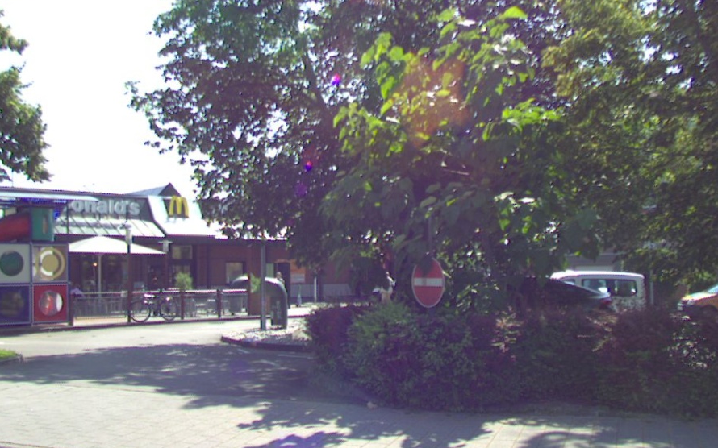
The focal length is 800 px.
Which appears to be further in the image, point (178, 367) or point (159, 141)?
point (159, 141)

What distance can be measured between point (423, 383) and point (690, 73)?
16.3 ft

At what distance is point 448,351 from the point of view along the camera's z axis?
8.36m

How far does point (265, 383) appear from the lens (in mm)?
11348

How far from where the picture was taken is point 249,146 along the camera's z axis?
17.4 m

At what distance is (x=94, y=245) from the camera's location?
31.0 metres

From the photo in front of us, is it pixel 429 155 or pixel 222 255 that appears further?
pixel 222 255

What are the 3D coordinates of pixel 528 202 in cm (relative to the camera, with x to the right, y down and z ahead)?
(231, -28, 1150)

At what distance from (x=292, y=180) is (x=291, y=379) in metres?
6.08

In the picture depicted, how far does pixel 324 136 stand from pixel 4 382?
408 inches

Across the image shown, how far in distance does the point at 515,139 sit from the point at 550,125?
173 centimetres

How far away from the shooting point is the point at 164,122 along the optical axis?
1738 cm

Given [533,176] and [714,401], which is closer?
[714,401]

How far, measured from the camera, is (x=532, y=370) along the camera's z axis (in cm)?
862

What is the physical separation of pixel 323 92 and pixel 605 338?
1152 cm

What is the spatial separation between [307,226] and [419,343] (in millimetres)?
9335

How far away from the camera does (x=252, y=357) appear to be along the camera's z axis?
1638cm

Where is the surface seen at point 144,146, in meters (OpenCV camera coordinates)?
(-4.69, -1.65, 17.11)

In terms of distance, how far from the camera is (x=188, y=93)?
1779 centimetres

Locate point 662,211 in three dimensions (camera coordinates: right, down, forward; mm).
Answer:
(3704, -144, 10447)

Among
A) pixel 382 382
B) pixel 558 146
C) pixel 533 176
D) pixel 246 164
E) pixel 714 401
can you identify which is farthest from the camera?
pixel 246 164

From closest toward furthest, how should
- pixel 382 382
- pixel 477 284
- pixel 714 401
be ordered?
pixel 714 401, pixel 382 382, pixel 477 284

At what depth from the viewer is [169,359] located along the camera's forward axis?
15312 mm
